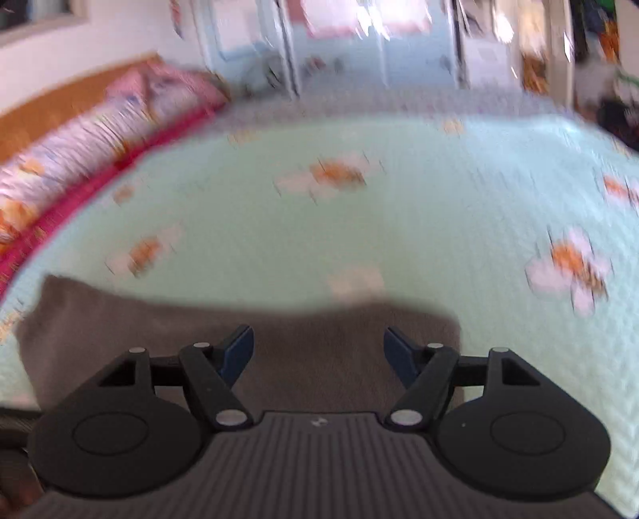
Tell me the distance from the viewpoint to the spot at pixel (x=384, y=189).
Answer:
0.430 m
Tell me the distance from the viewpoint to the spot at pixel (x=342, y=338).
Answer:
0.232 m
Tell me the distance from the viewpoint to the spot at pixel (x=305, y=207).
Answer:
0.420 m
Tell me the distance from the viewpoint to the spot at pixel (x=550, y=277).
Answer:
0.241 m
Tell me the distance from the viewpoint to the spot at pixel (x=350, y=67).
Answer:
1.874 m
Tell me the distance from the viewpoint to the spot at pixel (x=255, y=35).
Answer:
1.778 m
